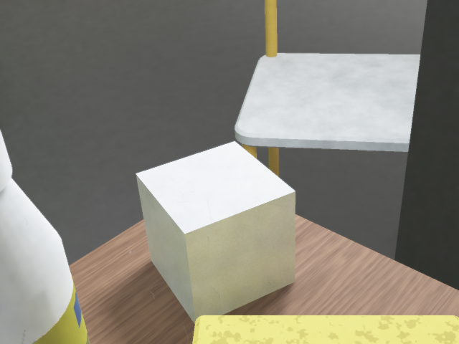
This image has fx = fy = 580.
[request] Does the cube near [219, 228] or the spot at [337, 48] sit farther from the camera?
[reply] The spot at [337, 48]
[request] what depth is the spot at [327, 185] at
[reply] ~173.4 cm
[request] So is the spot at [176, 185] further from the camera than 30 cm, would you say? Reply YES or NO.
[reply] NO
